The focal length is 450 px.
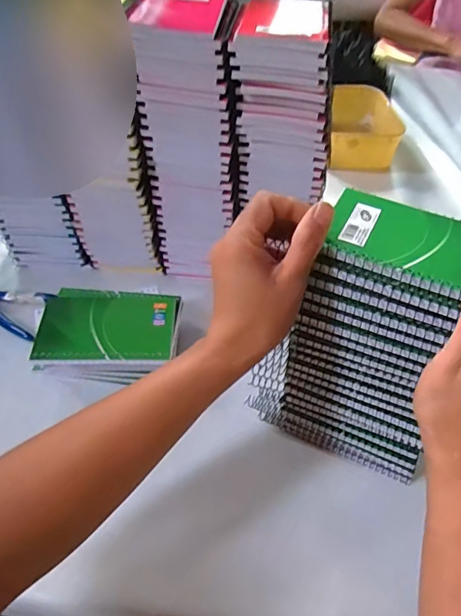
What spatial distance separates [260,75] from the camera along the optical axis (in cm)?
43.7

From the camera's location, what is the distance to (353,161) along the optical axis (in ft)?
2.590

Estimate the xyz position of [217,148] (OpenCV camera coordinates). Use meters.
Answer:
(-0.012, -0.163, 0.478)

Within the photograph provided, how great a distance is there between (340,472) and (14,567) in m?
0.272

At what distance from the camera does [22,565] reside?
261 mm

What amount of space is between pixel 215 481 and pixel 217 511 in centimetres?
2.7

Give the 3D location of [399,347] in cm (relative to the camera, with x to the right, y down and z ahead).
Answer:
(12.2, 2.8, 31.4)

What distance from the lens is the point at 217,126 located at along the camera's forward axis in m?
0.462

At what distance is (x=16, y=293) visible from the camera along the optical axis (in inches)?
22.32

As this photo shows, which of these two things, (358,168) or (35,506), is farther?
(358,168)

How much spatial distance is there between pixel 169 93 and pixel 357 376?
12.36 inches

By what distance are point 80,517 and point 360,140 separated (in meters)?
0.713

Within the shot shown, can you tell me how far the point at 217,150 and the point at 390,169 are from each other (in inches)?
17.95

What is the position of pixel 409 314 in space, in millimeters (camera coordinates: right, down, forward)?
(122, 4, 297)

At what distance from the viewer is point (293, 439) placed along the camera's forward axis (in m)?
0.436

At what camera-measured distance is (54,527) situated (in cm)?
26.8

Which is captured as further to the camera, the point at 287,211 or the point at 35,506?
the point at 287,211

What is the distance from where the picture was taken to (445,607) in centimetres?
24.6

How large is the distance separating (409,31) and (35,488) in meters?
1.343

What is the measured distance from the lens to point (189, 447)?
1.435 ft

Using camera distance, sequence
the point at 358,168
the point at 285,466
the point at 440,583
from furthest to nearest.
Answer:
the point at 358,168
the point at 285,466
the point at 440,583

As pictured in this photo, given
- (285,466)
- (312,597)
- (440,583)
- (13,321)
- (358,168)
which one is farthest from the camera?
(358,168)
